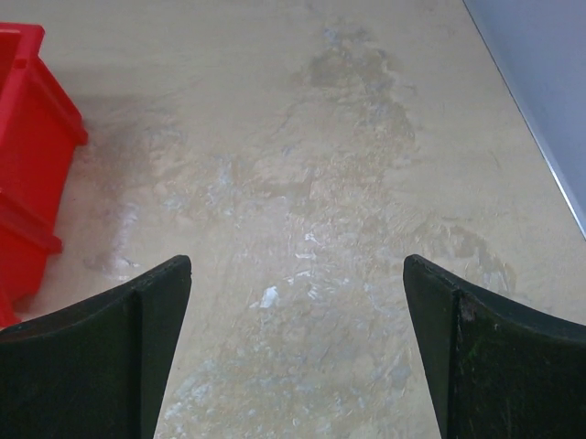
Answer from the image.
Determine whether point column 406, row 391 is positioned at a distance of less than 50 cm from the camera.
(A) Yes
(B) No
(A) Yes
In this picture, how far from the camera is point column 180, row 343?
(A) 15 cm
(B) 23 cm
(B) 23 cm
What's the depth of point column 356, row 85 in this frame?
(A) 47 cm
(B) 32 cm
(B) 32 cm
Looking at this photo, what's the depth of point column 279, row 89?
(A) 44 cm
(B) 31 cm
(B) 31 cm
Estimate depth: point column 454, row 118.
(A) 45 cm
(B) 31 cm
(B) 31 cm
